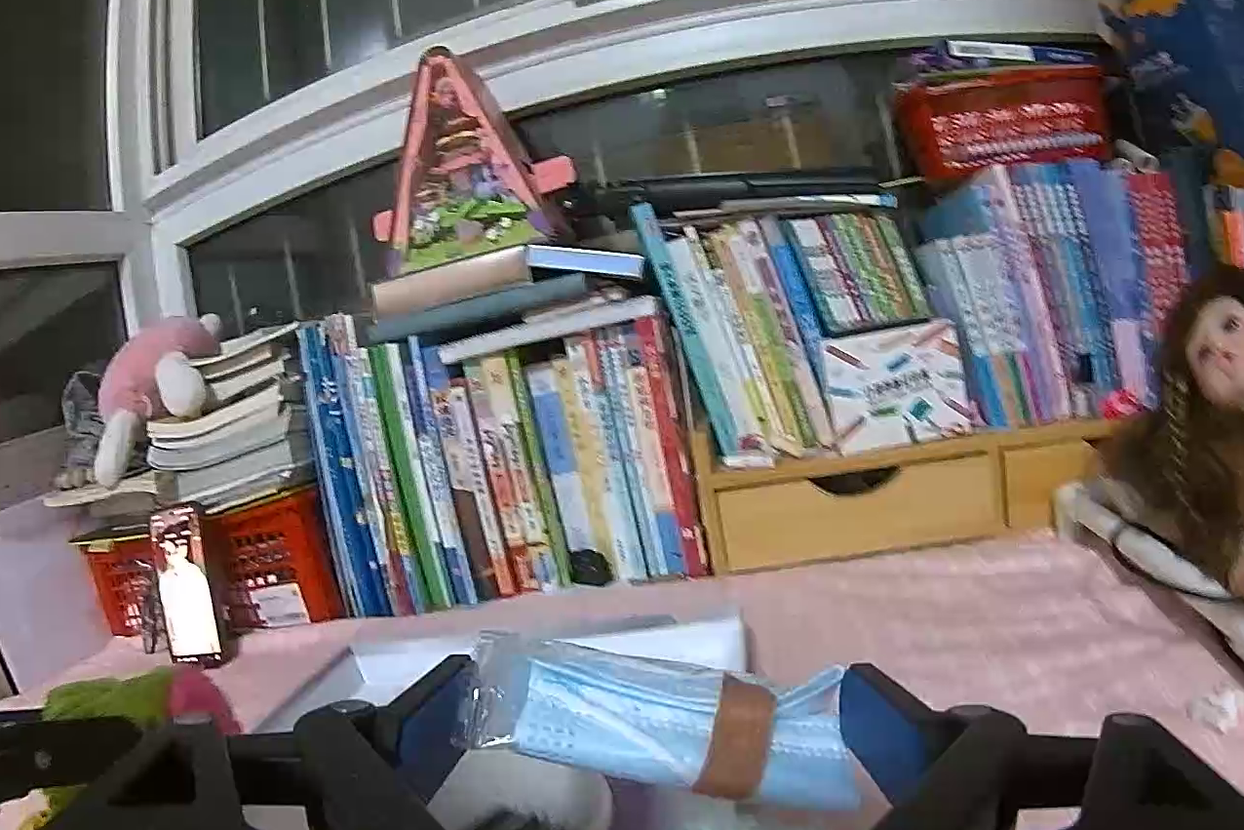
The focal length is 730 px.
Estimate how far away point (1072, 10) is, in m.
0.581
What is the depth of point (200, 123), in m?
0.821
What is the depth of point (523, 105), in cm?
72.0
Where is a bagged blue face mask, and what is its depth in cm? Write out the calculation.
Position in the image: (546, 699)
Edges: (467, 702), (842, 739)
Apparent size = √((842 - 467)² + (739 - 702)²) = 377 px
Physical size ≈ 6.9 cm
Distance = focal length × physical size / apparent size = 730 × 6.9 / 377 = 13.4 cm
